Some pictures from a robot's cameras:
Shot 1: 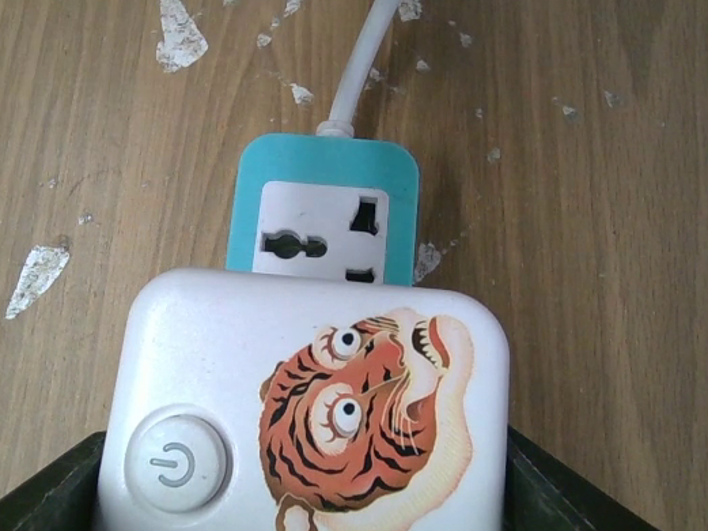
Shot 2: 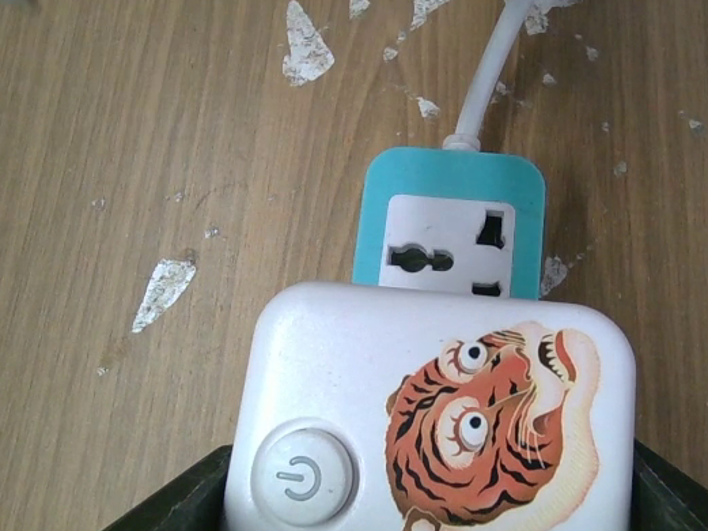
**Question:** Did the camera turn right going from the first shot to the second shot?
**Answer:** No

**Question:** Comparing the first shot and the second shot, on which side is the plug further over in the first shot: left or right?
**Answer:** Left

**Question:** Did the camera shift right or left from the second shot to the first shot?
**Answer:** Right

